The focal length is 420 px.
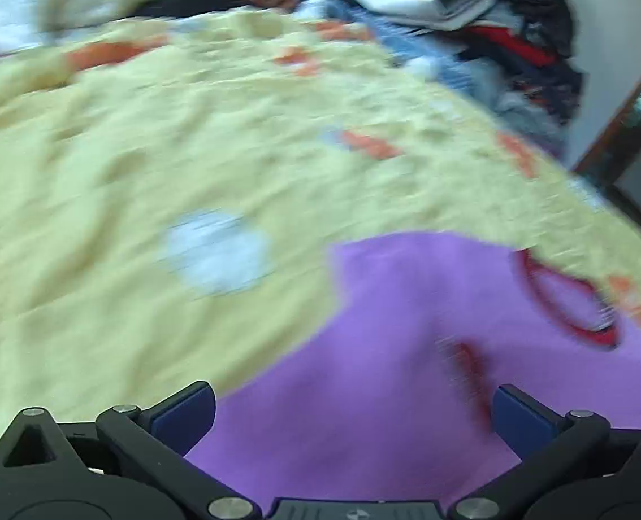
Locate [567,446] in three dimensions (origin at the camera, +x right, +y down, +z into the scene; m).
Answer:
(0.051, 0.038, 0.070)

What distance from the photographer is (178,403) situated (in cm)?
11.2

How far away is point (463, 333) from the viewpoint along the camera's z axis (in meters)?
0.293

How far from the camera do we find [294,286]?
10.87 inches

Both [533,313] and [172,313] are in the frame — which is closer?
[172,313]

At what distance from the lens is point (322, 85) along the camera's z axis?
510mm

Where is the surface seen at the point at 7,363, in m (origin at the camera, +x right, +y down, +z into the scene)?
(-0.162, 0.049, 0.167)

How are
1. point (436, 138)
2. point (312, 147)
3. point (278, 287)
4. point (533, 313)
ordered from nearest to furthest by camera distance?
1. point (278, 287)
2. point (533, 313)
3. point (312, 147)
4. point (436, 138)

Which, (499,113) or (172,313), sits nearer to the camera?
(172,313)

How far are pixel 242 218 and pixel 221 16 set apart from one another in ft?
1.321

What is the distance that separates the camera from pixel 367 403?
22.2cm

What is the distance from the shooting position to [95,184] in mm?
264

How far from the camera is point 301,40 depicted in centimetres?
60.3

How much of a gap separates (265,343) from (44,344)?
0.126 m

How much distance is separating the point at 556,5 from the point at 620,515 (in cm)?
225.3

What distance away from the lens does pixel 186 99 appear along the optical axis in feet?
1.217

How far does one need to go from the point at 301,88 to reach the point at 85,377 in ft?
1.335

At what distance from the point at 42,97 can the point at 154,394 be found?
0.298 meters

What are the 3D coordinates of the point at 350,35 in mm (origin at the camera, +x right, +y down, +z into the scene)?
(53, -460, 771)

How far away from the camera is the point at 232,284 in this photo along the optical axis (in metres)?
0.258

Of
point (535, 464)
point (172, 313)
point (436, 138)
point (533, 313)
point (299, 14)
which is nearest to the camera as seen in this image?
point (535, 464)

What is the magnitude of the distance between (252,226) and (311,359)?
110 mm

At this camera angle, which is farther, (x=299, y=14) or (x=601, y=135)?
(x=601, y=135)
